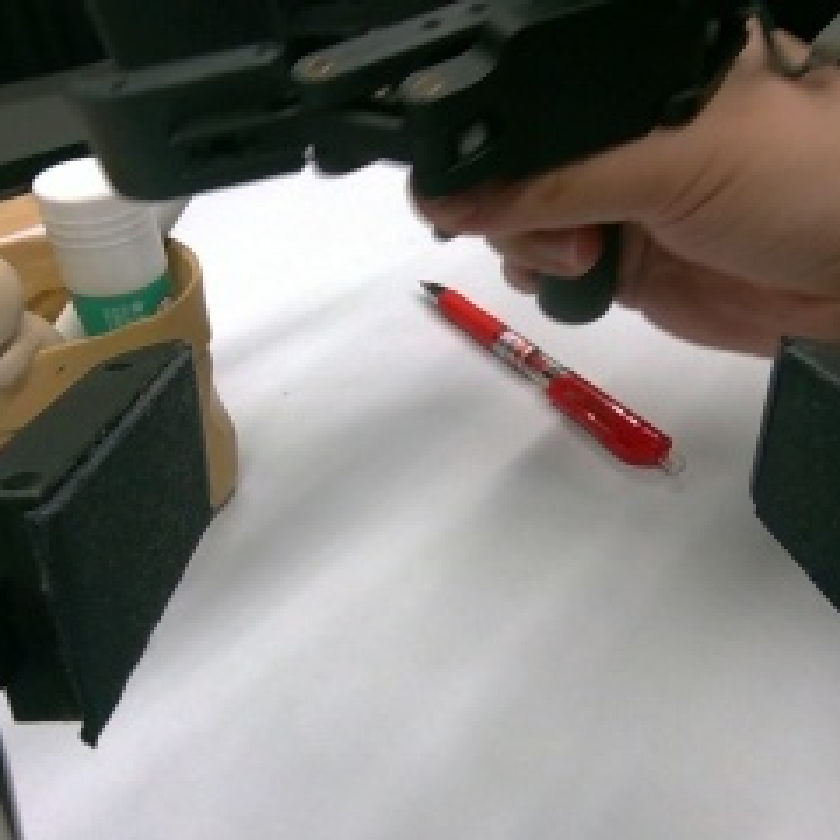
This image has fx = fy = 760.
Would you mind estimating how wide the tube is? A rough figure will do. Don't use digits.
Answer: Twenty-five millimetres
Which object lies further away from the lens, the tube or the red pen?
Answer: The red pen
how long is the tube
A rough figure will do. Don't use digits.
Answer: Forty millimetres
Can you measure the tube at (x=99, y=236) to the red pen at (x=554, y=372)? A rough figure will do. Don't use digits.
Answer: One hundred sixty-eight millimetres
